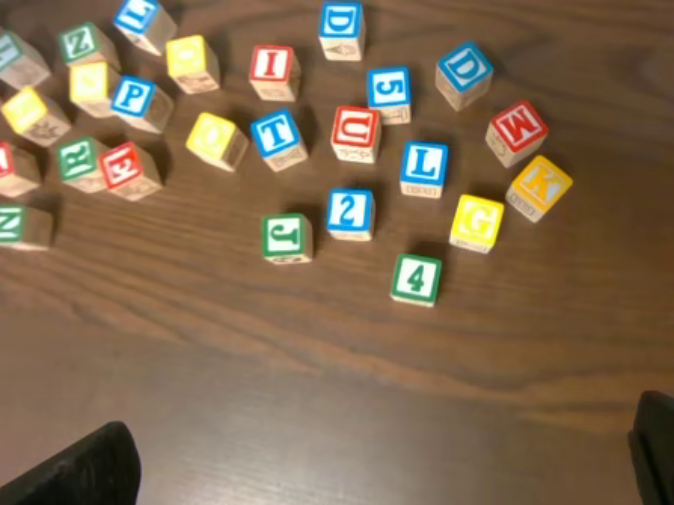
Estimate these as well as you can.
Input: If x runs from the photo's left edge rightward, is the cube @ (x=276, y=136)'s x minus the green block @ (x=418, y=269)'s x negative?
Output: yes
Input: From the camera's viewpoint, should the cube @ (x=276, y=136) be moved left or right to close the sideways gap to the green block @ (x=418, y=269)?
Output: right
